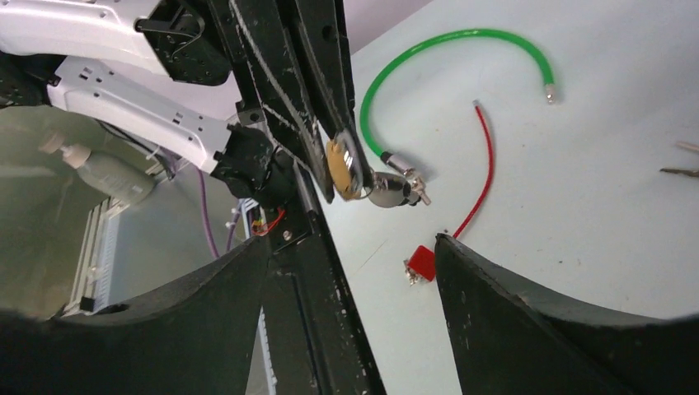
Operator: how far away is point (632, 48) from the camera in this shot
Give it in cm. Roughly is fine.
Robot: 44 cm
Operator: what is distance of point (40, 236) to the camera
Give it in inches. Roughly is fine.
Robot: 64 in
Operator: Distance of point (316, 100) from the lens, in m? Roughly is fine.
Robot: 0.18 m
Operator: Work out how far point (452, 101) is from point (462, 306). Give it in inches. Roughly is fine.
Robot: 19 in
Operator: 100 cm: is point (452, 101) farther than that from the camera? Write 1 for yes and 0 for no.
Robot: 0
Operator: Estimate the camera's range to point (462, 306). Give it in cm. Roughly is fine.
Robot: 11 cm
